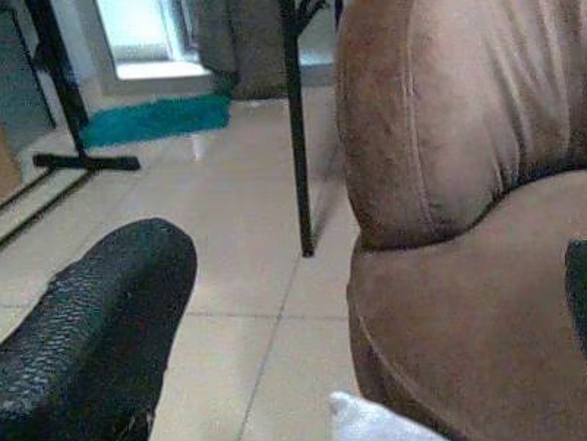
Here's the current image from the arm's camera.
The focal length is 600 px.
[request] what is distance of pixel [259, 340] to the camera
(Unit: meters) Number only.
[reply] 1.120
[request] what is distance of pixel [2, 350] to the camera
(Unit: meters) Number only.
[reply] 0.070
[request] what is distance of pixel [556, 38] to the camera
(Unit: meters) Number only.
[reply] 0.704
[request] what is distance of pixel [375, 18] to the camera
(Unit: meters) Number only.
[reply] 0.610
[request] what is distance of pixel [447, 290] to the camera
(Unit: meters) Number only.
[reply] 0.580
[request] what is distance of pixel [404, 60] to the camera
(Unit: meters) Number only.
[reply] 0.589
